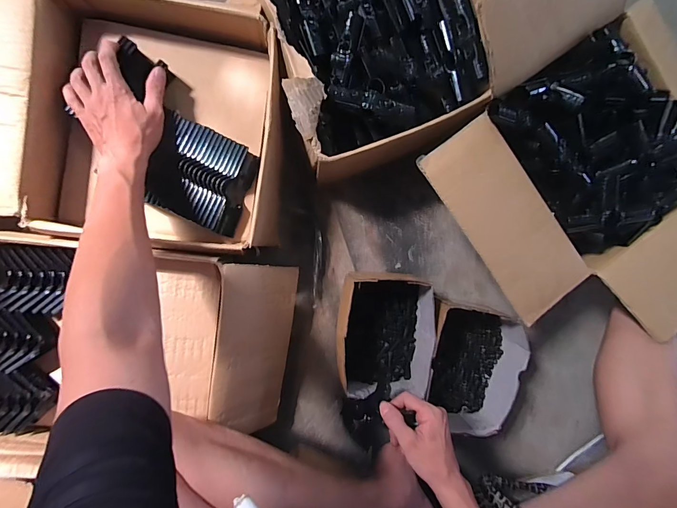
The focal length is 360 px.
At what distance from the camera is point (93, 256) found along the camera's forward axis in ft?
1.13

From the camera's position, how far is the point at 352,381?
631 millimetres

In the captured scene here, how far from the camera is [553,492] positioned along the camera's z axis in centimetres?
51.6

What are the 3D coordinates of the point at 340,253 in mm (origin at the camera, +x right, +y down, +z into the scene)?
(3, 0, 644)

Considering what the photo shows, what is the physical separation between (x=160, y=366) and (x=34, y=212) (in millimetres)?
319

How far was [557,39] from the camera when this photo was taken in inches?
20.30

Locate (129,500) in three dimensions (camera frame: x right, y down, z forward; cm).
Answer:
(-12.6, 14.9, 21.5)

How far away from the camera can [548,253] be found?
21.61 inches

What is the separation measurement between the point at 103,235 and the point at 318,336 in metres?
0.39

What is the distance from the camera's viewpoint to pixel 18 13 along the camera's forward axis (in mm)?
438

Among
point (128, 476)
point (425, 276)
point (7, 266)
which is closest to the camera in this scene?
point (128, 476)

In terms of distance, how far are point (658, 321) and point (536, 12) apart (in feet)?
1.59

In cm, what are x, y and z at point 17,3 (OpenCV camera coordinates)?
(-39.5, -30.9, 43.8)

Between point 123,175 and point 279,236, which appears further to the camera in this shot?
point 279,236

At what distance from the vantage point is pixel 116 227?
14.40 inches

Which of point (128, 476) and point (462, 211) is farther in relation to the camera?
point (462, 211)

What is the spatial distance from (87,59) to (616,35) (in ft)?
2.48

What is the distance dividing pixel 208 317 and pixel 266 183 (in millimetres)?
218

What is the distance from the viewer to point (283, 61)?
50.6 centimetres

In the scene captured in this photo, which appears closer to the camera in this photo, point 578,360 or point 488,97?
point 488,97

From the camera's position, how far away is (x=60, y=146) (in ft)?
1.61

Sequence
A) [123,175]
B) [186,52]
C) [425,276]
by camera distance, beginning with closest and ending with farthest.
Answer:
[123,175] < [186,52] < [425,276]

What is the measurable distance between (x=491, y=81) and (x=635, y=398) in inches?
19.32
